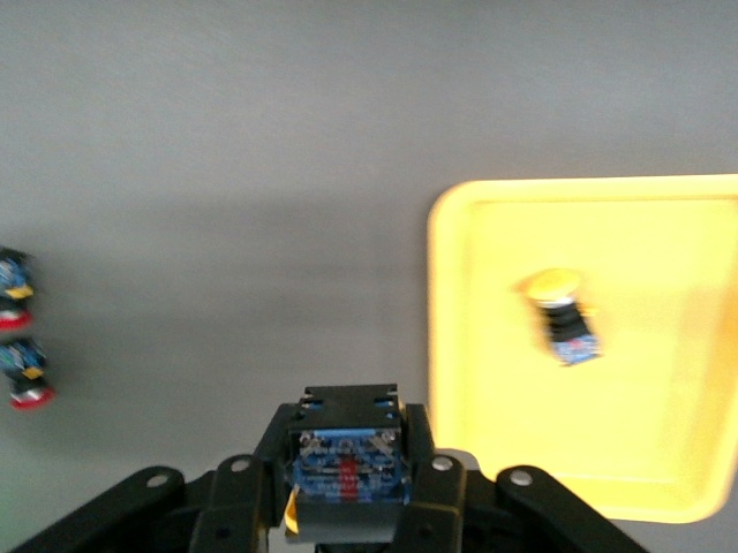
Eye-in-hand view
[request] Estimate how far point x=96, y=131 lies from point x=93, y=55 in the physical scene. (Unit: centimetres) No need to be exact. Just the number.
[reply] 6
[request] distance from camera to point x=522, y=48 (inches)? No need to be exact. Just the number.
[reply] 13
